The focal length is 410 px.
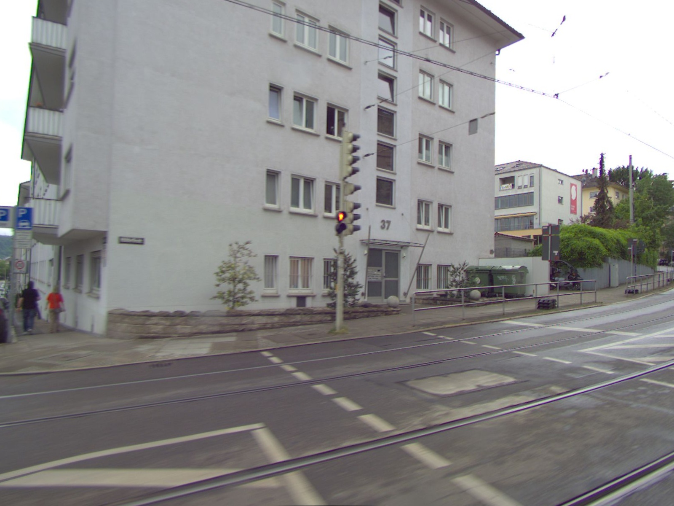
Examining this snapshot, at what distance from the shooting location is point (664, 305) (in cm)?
1639

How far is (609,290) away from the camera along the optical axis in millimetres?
24505

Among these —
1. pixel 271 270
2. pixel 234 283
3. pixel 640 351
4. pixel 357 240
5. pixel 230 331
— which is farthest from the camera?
pixel 357 240

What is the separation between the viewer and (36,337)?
431 inches

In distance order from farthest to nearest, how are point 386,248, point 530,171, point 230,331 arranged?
point 530,171 → point 386,248 → point 230,331

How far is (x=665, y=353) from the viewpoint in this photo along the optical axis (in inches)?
303

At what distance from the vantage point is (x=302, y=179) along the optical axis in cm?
1474

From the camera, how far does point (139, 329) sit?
9988mm

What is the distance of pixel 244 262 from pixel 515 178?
6478cm

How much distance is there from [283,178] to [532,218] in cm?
6104

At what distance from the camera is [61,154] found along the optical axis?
13.0 meters

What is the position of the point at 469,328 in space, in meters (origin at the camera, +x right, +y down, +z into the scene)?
(3.48, 1.92, 11.01)

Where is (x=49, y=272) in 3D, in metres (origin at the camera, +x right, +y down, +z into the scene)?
(-16.04, 1.04, 22.83)

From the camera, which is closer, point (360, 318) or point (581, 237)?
point (360, 318)

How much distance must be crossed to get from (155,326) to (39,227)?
6.29 metres

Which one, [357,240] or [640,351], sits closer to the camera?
[640,351]

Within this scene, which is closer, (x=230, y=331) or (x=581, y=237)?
(x=230, y=331)

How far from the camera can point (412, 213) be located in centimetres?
1818

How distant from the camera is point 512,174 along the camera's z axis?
225ft

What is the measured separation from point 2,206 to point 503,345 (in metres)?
13.5

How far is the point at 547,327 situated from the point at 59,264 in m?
21.2

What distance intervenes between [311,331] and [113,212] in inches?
236

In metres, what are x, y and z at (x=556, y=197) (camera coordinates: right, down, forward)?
(36.87, -9.05, 70.58)
